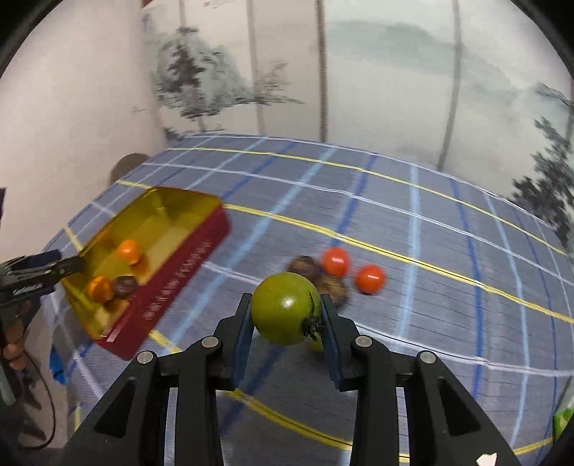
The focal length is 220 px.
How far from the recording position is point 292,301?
95 millimetres

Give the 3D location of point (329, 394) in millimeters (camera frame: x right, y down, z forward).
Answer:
(37, 125, 149)

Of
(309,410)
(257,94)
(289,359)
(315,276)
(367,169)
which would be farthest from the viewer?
(257,94)

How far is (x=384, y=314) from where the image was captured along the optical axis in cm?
19.8

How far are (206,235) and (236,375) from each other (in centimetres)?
21.0

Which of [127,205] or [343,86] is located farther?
[343,86]

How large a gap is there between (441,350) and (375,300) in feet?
0.30

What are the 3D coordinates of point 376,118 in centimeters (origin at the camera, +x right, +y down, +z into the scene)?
(34.1, -46.4, 67.5)

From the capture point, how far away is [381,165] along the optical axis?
0.44 m

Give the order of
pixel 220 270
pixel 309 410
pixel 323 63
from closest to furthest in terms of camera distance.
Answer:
pixel 309 410, pixel 220 270, pixel 323 63

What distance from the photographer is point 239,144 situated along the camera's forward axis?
57.0cm

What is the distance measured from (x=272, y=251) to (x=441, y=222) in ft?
0.90

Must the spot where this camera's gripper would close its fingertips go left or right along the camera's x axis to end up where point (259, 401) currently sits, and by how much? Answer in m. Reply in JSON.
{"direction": "left", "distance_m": 0.022}

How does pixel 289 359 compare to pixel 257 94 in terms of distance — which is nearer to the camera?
pixel 289 359

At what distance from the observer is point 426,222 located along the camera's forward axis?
29.1 cm

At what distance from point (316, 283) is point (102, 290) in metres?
0.27

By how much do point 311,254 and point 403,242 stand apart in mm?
128

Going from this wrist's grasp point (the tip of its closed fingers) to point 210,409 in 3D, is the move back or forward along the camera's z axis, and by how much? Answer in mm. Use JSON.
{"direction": "back", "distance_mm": 83}

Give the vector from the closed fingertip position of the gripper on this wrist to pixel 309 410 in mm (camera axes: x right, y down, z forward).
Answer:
(19, 99, 10)

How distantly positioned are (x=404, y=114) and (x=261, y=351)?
83.6 cm

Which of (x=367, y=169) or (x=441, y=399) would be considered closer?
(x=441, y=399)

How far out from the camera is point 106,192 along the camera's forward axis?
46.8cm

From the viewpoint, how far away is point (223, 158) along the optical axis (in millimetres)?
499

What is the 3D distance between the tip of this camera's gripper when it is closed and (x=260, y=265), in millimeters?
129

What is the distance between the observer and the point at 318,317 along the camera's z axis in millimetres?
97

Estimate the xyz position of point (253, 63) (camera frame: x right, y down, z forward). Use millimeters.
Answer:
(-166, -948, 870)

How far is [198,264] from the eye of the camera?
25.1 cm
